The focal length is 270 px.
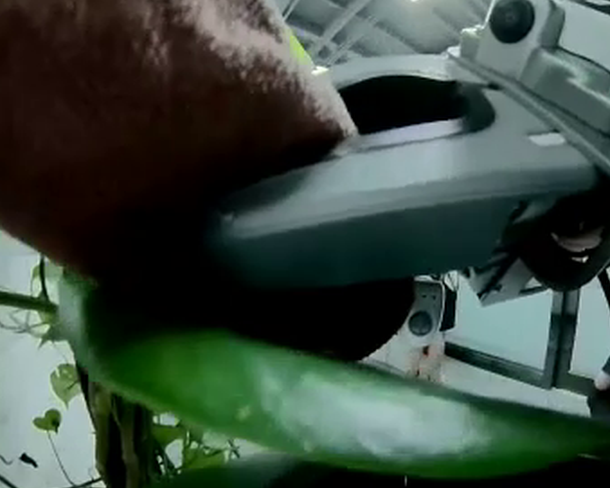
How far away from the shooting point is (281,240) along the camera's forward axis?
6.9 centimetres

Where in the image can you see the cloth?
(99, 85)

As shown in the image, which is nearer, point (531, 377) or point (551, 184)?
point (551, 184)

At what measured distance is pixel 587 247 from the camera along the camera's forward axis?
0.07 m

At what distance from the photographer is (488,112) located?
0.257ft

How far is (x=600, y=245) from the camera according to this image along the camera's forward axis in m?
0.06

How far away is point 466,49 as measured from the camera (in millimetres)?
107

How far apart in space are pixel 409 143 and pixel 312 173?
0.03m

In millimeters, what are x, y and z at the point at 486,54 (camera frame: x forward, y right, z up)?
(96, 74, 92)

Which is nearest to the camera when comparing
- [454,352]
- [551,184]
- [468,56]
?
[551,184]

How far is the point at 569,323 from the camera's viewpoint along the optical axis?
4.207 feet

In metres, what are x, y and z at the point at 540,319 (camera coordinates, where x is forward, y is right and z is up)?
(1.479, 1.758, -0.546)

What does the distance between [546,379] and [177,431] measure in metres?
2.36

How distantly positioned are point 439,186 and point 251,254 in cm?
5.0

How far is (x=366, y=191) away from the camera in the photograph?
0.06 metres

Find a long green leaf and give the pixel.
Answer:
(353, 400)

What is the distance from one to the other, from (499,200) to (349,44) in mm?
3469

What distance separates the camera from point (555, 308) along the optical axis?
139.1 cm

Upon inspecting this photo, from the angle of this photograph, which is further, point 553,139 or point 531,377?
point 531,377
